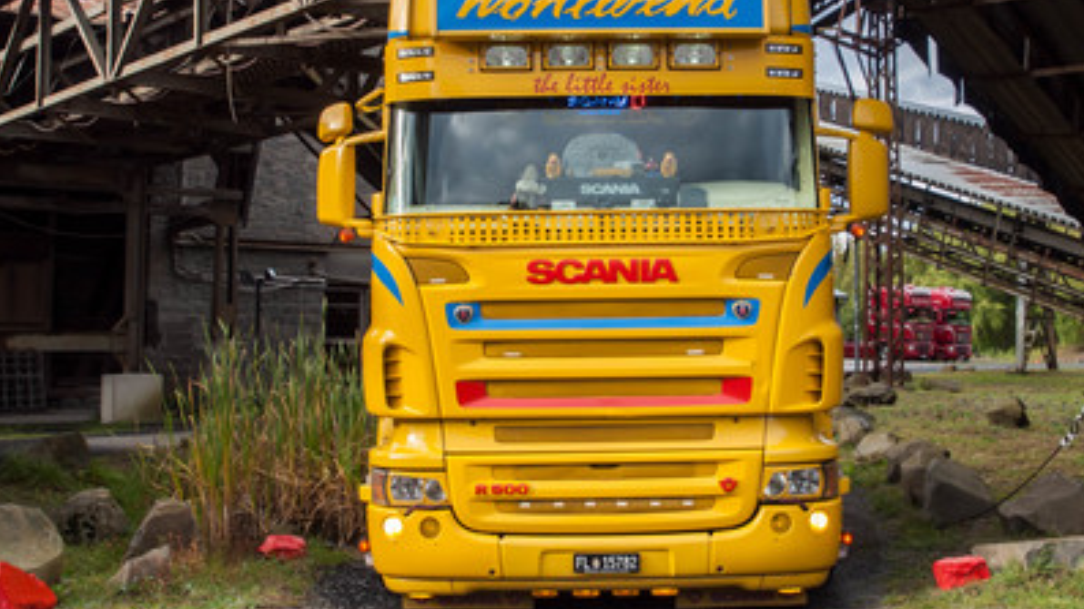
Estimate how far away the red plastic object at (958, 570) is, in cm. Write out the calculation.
Edge pixels: (933, 576), (988, 566)
Real size ~ 29.5 cm
Size in pixels = sqrt((988 - 933)**2 + (576 - 566)**2) = 56 px
Focal length ~ 1230 px
Depth = focal length * real size / size in pixels = 1230 * 29.5 / 56 = 647.9 cm
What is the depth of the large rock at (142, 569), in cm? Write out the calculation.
Edge pixels: (111, 583), (173, 560)
Real size ~ 35.7 cm
Size in pixels = sqrt((173 - 111)**2 + (583 - 560)**2) = 66 px
Depth = focal length * real size / size in pixels = 1230 * 35.7 / 66 = 665.3 cm
